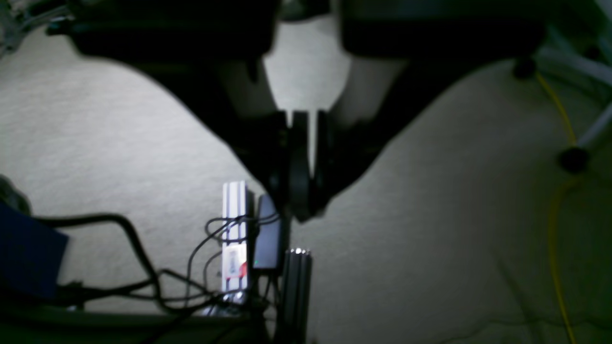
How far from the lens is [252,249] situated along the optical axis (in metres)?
0.674

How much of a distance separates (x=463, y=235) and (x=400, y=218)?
0.153 metres

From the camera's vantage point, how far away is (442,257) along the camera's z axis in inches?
25.49

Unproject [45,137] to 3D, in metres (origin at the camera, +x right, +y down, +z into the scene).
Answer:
(-0.980, -0.127, 0.955)

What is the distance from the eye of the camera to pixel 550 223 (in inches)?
26.83

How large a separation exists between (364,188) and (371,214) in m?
0.084

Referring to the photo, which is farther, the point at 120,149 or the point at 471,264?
the point at 120,149

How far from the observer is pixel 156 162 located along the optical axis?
869mm

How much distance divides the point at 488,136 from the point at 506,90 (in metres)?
0.240

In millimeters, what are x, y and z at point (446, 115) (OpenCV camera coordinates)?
(486, -191, 873)

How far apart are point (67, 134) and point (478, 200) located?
1410 millimetres

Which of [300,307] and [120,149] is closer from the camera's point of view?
[300,307]

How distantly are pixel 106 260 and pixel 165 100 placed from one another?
60.4cm

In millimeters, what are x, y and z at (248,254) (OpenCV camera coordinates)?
(-155, 228, 668)

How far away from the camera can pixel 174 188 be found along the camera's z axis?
81.3 cm

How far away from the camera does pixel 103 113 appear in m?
0.992

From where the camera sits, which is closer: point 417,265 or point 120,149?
point 417,265

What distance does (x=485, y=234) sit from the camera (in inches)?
26.48

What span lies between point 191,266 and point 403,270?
1.860 ft

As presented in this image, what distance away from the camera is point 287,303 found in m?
0.602

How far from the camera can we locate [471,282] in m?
0.620
